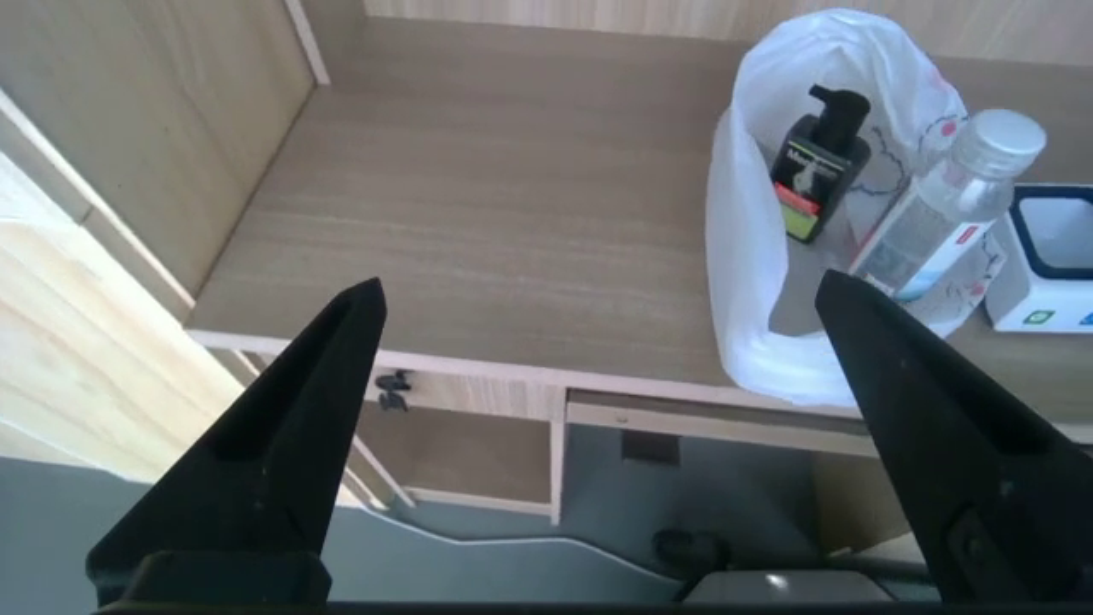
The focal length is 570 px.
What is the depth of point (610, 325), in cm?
45.2
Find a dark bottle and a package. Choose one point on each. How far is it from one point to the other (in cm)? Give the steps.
Dark bottle: pixel (822, 159), depth ≈ 43.3 cm
Package: pixel (837, 48), depth ≈ 47.5 cm
Offset across the image ≈ 11.3 cm
Depth offset = 47.5 - 43.3 = 4.2 cm
Distance = sqrt(offset across the image^2 + depth offset^2) = sqrt(11.3^2 + 4.2^2) = 12.1 cm
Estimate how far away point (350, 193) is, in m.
0.529
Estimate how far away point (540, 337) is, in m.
0.445
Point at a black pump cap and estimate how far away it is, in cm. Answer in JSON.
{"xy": [844, 113], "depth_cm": 40.9}
